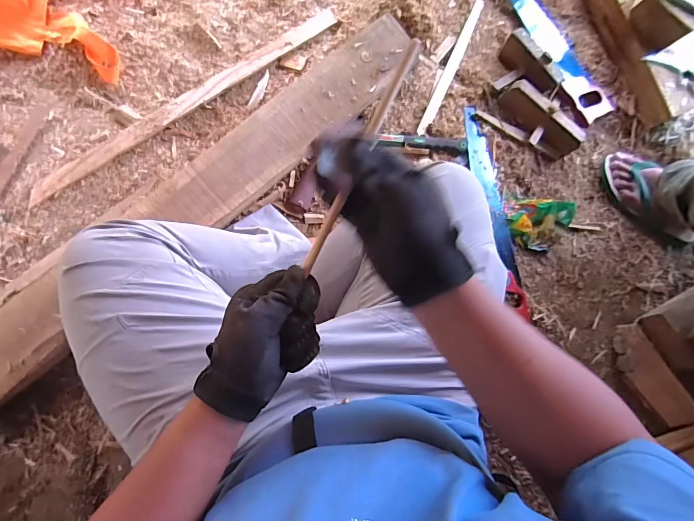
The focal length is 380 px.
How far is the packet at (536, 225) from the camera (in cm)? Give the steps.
Endpoints: (504, 213), (576, 213)
Actual size ≈ 15.1 cm
Apparent size = 576 - 504 = 72 px
Depth = focal length · actual size / apparent size = 380 · 15.1 / 72 = 79.7 cm
